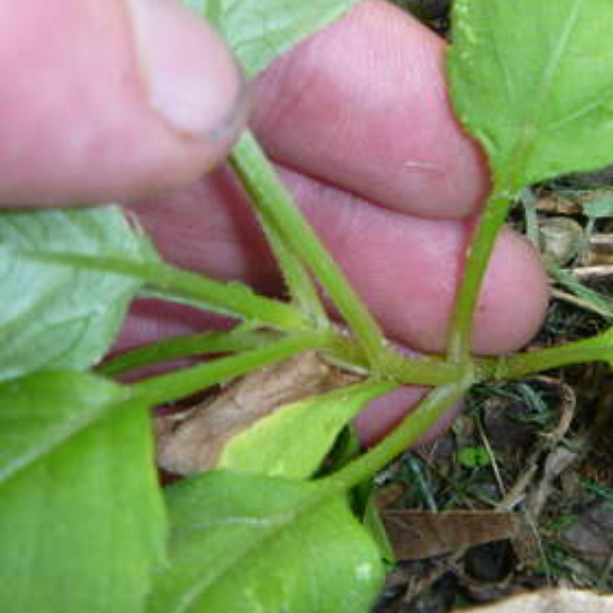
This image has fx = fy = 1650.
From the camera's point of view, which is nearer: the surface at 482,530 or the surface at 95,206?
The surface at 95,206

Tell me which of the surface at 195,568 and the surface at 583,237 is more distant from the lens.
The surface at 583,237

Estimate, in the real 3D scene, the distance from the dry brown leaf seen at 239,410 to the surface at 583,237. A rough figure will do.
Approximately 2 inches

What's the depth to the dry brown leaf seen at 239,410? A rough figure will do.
Approximately 8 inches

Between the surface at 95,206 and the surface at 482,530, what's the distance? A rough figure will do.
Approximately 3 inches

